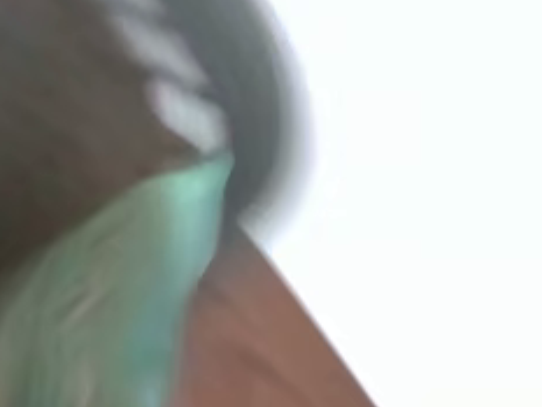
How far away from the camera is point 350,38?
52.4 centimetres

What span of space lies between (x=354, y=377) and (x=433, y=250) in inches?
6.61

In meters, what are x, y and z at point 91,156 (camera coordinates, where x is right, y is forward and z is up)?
(-0.092, 0.376, 0.024)

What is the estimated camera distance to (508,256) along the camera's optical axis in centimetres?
55.4

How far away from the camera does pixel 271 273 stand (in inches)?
26.20

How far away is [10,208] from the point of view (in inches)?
15.89

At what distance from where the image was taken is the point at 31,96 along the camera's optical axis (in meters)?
0.377

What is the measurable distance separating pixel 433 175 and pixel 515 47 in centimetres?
10.2

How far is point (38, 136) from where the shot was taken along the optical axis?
0.384m

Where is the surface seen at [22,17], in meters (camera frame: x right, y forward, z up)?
(-0.123, 0.361, 0.093)

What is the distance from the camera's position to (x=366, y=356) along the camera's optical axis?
2.179 ft

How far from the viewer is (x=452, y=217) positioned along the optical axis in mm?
558

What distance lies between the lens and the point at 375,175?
0.569 meters

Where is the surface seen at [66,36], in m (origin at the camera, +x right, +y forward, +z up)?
(-0.100, 0.358, 0.082)
